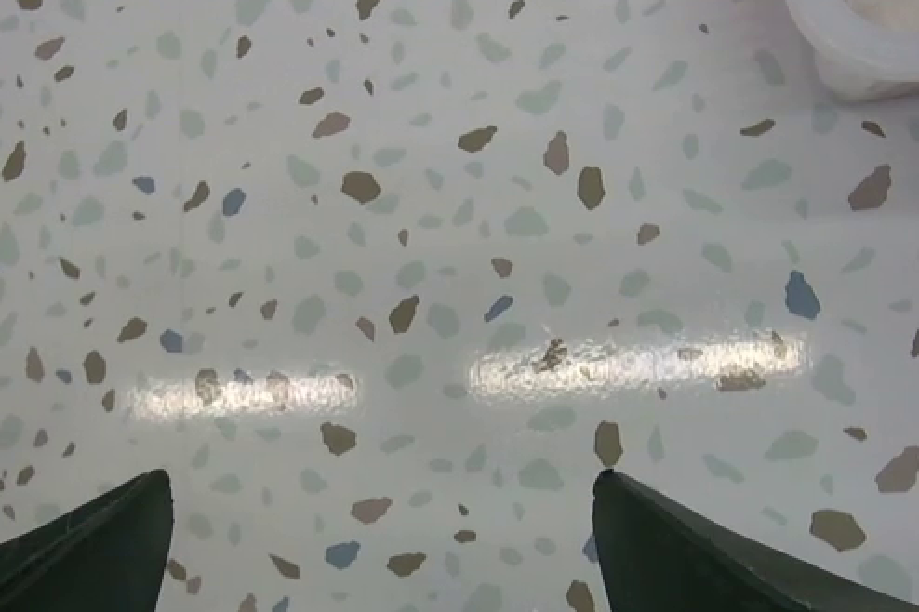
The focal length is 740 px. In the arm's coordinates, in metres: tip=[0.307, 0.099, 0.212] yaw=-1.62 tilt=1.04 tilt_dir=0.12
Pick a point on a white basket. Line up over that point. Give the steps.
White basket: at (865, 62)
Going straight down, the gripper lands at: (505, 500)
Offset right in the picture ≈ 0.126 m
Offset up in the picture ≈ 0.129 m
Picture right, in the arm's axes = (cos(yaw), sin(yaw)) = (cos(-1.62), sin(-1.62)) = (-0.049, -0.999)
Picture up, in the arm's axes = (-sin(yaw), cos(yaw)) = (0.999, -0.049)
Move = offset right * picture right + offset up * picture up = 0.126 * (-0.049, -0.999) + 0.129 * (0.999, -0.049) = (0.123, -0.132) m
Goal = tip + move = (0.307, 0.099) + (0.123, -0.132) = (0.430, -0.033) m
Distance to move = sqrt(0.123^2 + (-0.132)^2) = 0.180 m
Lined up before the move (within 0.02 m)? 0.180 >= 0.02, so no
